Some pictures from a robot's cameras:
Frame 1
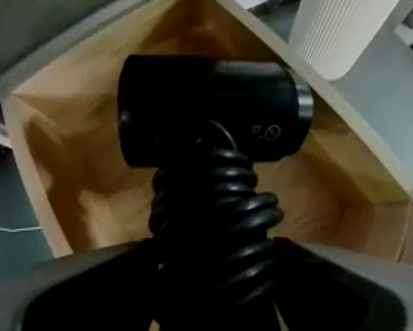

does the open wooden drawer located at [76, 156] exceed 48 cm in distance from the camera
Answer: No
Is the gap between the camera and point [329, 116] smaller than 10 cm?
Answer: No
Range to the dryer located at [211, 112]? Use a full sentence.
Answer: The estimated depth of the dryer located at [211, 112] from the camera is 10.5 cm.
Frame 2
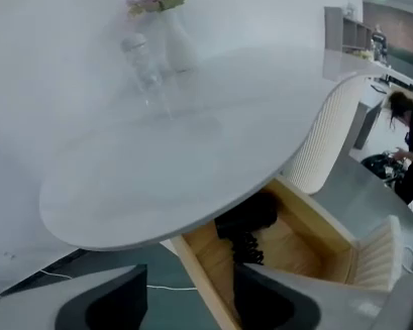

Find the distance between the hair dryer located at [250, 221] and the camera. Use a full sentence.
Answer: The distance from the camera to the hair dryer located at [250, 221] is 26.3 cm.
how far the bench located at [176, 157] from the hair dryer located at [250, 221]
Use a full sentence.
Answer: The straight-line distance between the bench located at [176, 157] and the hair dryer located at [250, 221] is 19.2 cm.
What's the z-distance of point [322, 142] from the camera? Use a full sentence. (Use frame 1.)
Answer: In camera coordinates, point [322, 142] has a depth of 19.1 cm.
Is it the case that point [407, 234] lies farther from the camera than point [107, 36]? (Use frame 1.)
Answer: No
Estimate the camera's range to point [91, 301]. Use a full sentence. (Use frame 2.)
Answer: Looking through the camera, point [91, 301] is about 4.0 cm away.
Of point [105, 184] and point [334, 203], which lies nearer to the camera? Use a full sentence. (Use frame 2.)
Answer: From the camera's viewpoint, the closer of point [105, 184] and point [334, 203] is point [105, 184].
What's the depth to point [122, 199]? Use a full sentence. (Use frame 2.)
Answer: The distance from the camera to point [122, 199] comes out to 12.8 cm.
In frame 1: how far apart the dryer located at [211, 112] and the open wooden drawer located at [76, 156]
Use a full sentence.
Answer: The real-world distance between the dryer located at [211, 112] and the open wooden drawer located at [76, 156] is approximately 19.1 cm.
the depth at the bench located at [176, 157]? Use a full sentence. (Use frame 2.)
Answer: The distance between the lens and the bench located at [176, 157] is 15.4 cm.
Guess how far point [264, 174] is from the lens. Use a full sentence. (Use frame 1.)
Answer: Measured from the camera, point [264, 174] is 24.1 cm away.
